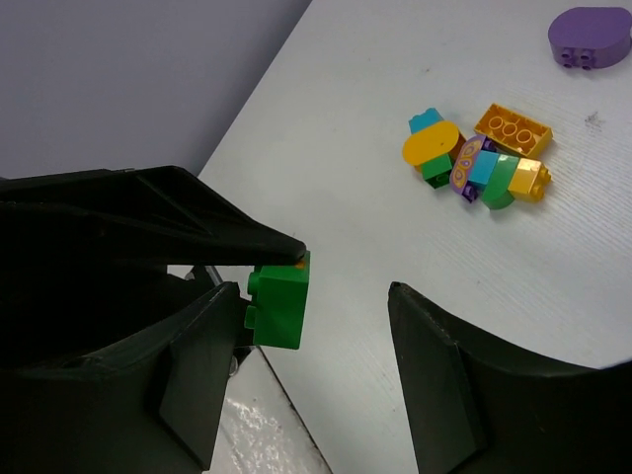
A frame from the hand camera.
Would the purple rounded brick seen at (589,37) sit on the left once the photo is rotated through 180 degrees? yes
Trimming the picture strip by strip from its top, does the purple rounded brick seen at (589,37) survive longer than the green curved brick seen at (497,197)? no
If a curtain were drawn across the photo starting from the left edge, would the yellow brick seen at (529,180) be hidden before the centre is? no
